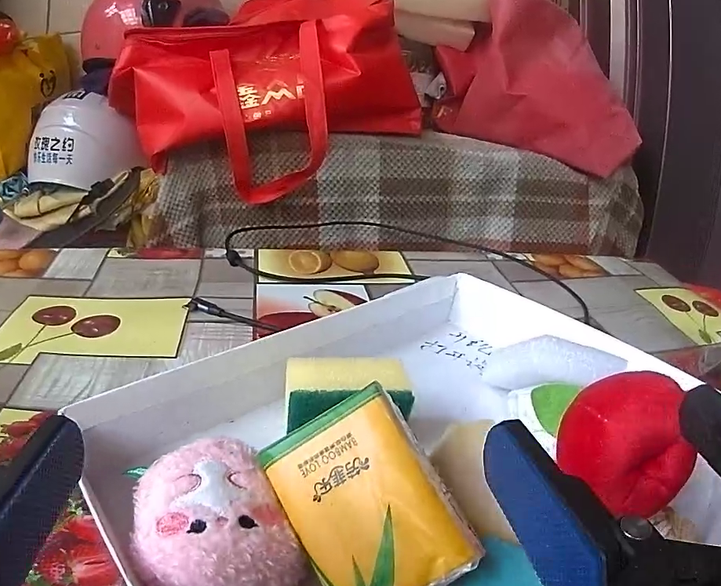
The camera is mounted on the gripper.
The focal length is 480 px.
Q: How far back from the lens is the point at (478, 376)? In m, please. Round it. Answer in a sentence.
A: The camera sees the point at (478, 376) at a depth of 0.31 m.
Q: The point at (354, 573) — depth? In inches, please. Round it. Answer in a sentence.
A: The range from the camera to the point at (354, 573) is 5 in.
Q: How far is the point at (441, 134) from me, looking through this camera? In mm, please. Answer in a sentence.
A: The distance between the lens and the point at (441, 134) is 679 mm.
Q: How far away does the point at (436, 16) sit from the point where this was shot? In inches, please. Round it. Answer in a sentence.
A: From the lens, the point at (436, 16) is about 26 in away.
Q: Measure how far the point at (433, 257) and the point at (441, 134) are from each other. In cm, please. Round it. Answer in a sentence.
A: A string stretched from the point at (433, 257) to the point at (441, 134) would measure 24 cm.
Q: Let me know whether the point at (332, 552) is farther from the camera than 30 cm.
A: no
